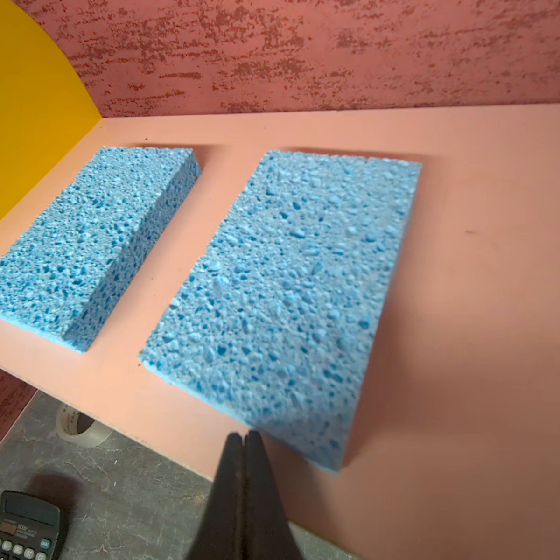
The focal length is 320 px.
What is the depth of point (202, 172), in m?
0.198
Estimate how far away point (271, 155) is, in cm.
16.5
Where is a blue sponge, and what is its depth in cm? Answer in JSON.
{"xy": [55, 286], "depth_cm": 14.8}
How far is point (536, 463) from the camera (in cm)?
8.3
